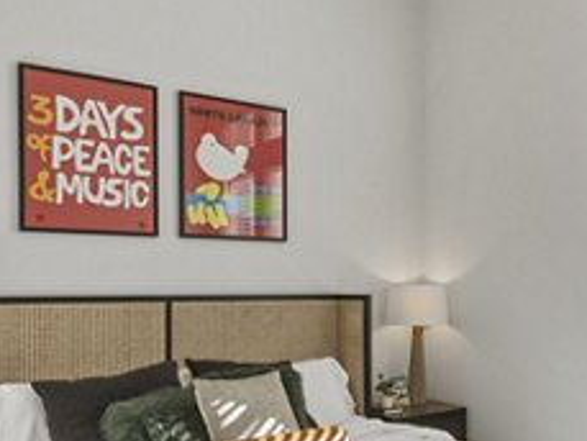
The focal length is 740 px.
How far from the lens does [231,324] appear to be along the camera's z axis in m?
3.80

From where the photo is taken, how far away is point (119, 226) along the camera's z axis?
12.0ft

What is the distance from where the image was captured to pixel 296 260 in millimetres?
4117

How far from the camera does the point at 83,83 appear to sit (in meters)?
3.64

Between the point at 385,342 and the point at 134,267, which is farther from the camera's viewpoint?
the point at 385,342

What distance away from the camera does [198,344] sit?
146 inches

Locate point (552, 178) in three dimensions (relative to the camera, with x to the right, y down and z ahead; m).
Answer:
(1.33, -0.22, 3.68)

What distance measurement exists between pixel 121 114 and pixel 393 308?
5.58ft

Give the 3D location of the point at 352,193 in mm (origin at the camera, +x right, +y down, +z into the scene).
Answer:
(356, -148, 4337)

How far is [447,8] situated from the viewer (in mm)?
4518

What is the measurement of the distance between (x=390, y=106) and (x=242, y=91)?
96 cm

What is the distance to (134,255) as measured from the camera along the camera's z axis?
3706mm

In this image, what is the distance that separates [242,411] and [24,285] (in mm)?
1178

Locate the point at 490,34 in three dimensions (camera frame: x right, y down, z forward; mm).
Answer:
(1115, -1036, 4163)

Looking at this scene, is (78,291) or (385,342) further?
(385,342)

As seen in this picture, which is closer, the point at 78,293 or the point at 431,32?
the point at 78,293

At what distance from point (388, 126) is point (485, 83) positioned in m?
0.65

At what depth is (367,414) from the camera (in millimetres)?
3958

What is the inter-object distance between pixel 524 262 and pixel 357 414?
1.21m

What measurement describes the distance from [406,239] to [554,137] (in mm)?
1154

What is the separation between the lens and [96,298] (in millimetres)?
3538
